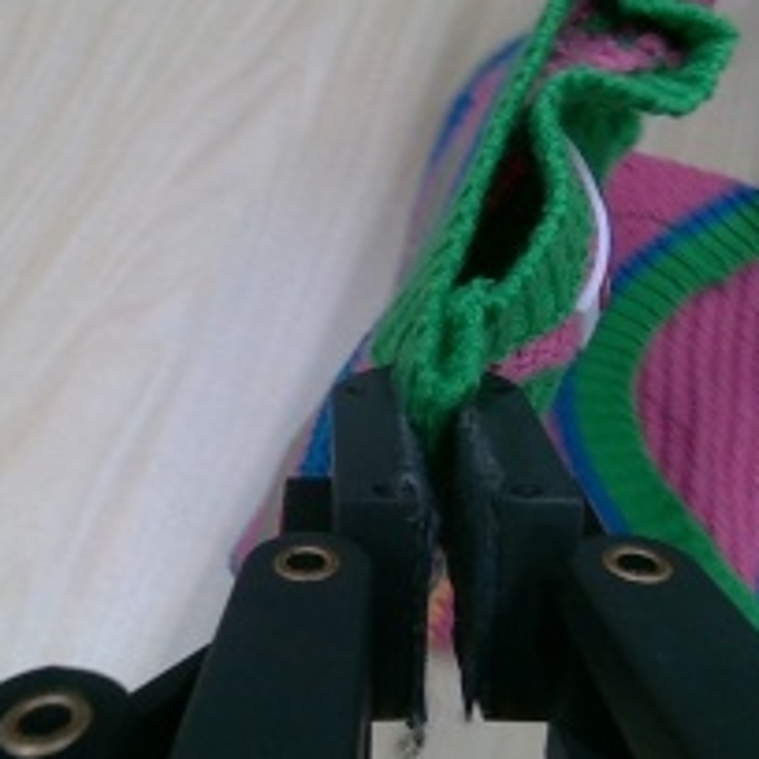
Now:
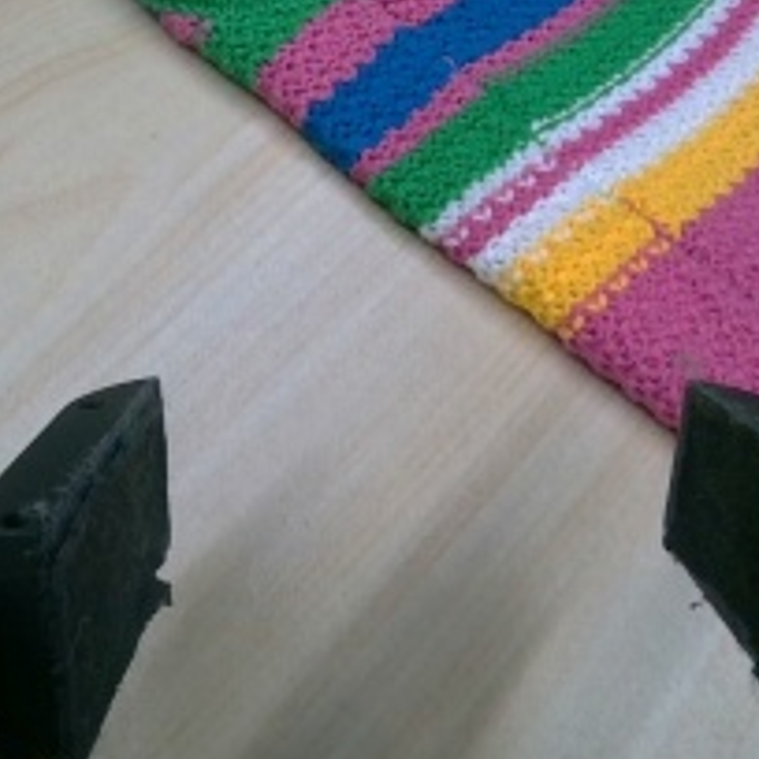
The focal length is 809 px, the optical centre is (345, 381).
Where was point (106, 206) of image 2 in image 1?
[18, 591]
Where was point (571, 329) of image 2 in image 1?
hidden
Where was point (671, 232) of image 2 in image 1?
hidden
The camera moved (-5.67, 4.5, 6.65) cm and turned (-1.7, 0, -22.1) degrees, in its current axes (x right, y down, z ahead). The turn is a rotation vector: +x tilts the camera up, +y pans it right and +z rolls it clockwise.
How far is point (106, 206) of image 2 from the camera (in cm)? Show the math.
In image 1: (18, 591)
Lens distortion: small
With the camera's turn undone = (18, 591) rotated by (1.7, 0, 22.1) degrees = (-31, 429)
Shift in y = 429 - 206 = 223 px
Pixels from centre = 429 - 381 = 48 px
Depth = (focal length × move down - pixels from centre × move ahead) / shift = (809 × 4.5 - 48 × 6.65) / 223 = (3640.5 - 319.2) / 223 = 3321.3 / 223 = 14.9 cm
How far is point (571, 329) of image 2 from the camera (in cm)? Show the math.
In image 1: hidden, so can't triangulate
Depth ≈ 14.2 cm
